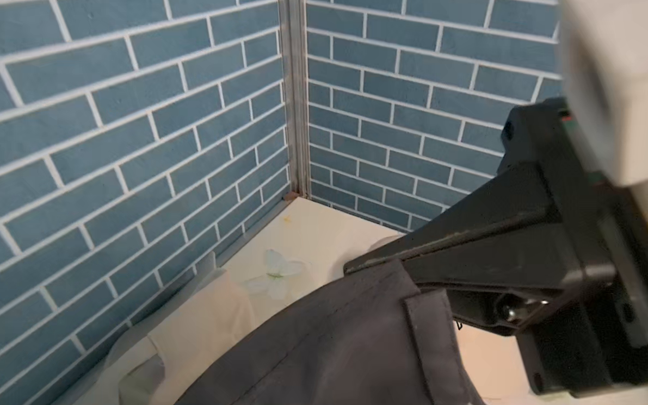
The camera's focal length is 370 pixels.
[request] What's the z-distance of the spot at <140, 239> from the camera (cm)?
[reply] 53.4cm
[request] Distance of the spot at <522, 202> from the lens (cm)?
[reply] 12.2cm
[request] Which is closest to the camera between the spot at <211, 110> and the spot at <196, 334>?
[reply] the spot at <196, 334>
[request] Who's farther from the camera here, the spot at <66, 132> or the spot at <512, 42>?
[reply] the spot at <512, 42>
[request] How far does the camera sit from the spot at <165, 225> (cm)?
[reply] 56.5cm
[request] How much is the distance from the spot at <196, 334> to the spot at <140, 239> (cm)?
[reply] 19.9cm
